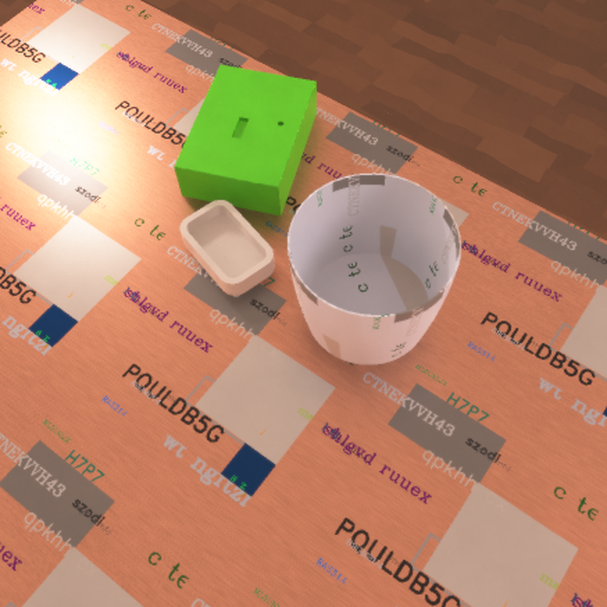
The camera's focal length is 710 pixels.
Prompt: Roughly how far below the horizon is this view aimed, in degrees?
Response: 60 degrees

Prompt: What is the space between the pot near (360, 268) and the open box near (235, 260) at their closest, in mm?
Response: 33 mm

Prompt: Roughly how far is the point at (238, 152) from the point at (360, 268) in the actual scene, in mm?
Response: 148 mm

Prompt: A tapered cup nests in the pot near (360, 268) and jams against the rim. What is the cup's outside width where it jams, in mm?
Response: 119 mm

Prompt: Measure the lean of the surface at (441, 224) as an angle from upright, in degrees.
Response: 3 degrees

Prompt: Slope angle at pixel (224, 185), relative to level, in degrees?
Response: 90 degrees

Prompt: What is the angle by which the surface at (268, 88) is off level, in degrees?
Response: 0 degrees

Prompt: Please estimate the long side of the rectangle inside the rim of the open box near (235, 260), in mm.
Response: 71 mm

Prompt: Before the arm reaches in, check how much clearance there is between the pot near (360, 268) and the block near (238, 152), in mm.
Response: 63 mm

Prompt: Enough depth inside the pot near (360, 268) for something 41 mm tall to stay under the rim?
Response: Yes

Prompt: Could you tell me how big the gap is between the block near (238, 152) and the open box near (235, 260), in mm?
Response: 9 mm

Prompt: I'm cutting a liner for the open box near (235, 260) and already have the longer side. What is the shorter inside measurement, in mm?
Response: 40 mm

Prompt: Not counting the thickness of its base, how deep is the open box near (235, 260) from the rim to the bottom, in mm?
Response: 13 mm

